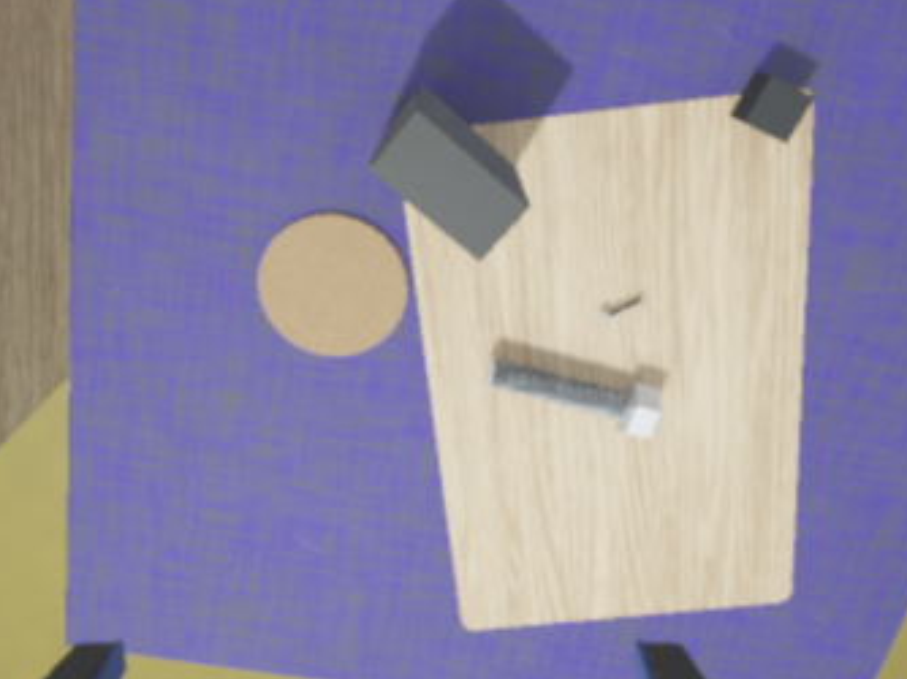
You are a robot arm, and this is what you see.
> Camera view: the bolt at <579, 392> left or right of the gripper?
My answer: right.
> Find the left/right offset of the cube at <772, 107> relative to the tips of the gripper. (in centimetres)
Best guess: 18.4 cm to the right.
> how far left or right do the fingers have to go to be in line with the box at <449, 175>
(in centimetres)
Something like 1.1 cm to the right.
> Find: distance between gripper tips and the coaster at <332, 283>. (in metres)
It measures 0.408 m.
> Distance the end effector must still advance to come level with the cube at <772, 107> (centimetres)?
Around 37.0 cm forward.
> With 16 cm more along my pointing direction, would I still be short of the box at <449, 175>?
Yes
